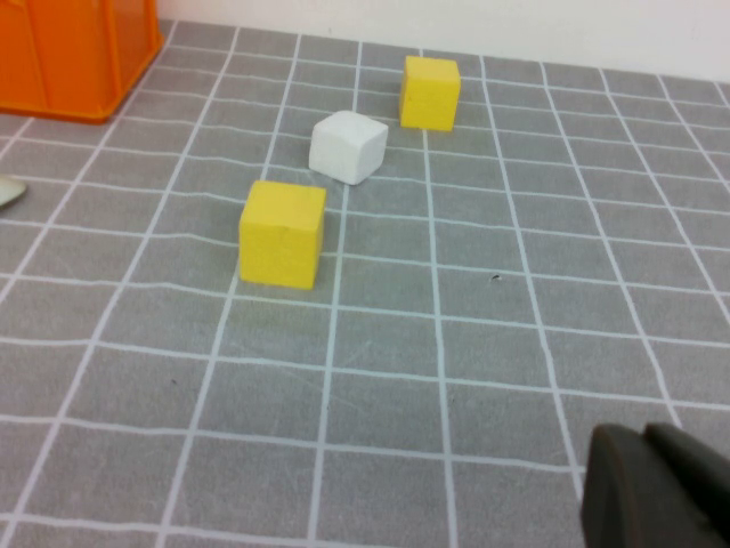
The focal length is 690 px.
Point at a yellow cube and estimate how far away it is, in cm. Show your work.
Pixel: (282, 217)
Opposite edges: (273, 285), (287, 184)
Apparent size = sqrt((287 - 273)**2 + (285 - 184)**2) = 102 px
Actual size ~ 4.9 cm
Depth = focal length * actual size / apparent size = 690 * 4.9 / 102 = 33.1 cm
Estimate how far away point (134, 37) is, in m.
0.457
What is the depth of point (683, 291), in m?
0.367
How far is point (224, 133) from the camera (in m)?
0.438
